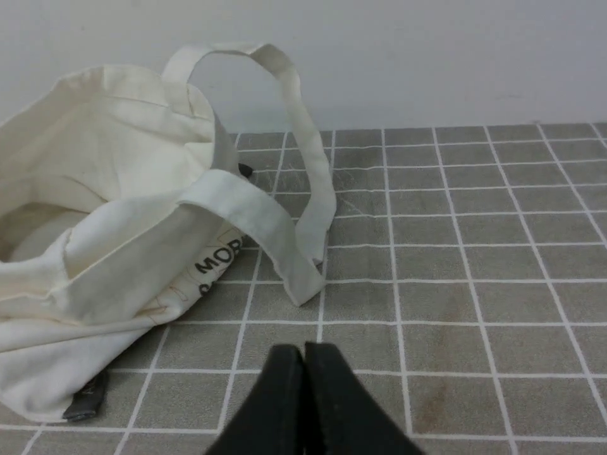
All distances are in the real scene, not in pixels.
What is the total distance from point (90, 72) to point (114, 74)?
0.018 metres

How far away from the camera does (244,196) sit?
31.7 centimetres

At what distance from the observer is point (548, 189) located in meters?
0.472

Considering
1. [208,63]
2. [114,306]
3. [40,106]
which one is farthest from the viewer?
[208,63]

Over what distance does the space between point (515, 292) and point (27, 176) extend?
0.361 metres

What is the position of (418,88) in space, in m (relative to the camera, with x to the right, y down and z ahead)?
(0.112, -0.135, 0.563)

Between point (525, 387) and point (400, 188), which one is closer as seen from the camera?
point (525, 387)

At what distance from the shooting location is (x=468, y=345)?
1.112ft

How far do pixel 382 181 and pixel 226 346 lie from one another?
22.2 centimetres

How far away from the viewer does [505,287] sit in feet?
1.242

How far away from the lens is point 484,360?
32.9cm

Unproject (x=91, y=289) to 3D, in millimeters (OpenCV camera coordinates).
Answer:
(-121, 35, 323)

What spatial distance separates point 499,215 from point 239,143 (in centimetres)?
26.8

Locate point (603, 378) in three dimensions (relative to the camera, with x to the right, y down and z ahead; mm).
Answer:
(161, 81, 313)

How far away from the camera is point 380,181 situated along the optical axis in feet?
1.650

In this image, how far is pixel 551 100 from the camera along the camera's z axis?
0.559 meters

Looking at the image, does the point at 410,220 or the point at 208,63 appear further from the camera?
the point at 208,63

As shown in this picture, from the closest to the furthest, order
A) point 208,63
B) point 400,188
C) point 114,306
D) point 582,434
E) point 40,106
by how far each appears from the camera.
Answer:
1. point 582,434
2. point 114,306
3. point 40,106
4. point 400,188
5. point 208,63

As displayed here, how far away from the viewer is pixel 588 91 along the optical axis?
1.808 ft

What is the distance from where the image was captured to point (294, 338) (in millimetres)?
354

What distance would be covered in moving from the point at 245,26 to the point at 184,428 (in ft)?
1.244

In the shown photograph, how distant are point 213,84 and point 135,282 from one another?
0.989 feet

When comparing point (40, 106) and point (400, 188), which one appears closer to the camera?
point (40, 106)
